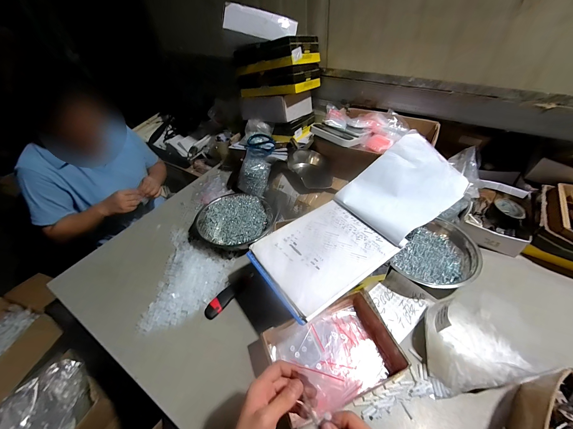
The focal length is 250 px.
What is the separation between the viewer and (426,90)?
0.753 meters

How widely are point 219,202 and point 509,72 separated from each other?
34.91 inches

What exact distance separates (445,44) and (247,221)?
75.2 cm

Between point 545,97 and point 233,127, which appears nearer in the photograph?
point 545,97

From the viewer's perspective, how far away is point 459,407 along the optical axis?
47.2 centimetres

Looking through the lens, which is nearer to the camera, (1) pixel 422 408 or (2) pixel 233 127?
(1) pixel 422 408

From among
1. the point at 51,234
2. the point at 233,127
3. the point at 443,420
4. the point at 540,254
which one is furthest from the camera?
the point at 233,127

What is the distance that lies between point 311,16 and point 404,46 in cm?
32.7

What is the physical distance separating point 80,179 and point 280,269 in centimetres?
81.6

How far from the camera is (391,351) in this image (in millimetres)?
501

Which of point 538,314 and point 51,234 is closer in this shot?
point 538,314

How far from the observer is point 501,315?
1.745 feet

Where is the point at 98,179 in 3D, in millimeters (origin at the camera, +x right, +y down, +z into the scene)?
(-696, -129, 918)

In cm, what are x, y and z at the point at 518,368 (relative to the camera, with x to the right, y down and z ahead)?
(42.7, 28.3, 45.6)

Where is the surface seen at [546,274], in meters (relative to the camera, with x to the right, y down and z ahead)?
(0.674, 0.157, 0.642)

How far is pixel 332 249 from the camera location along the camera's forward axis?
0.561 metres

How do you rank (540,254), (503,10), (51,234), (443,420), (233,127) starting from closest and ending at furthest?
(443,420) < (503,10) < (540,254) < (51,234) < (233,127)

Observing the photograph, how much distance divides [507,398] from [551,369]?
0.336 feet

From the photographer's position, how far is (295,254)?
1.838ft

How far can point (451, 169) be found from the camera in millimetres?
605

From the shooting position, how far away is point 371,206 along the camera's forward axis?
0.624 meters

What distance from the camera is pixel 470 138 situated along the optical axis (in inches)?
33.53

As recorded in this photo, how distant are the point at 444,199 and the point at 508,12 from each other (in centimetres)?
45.7
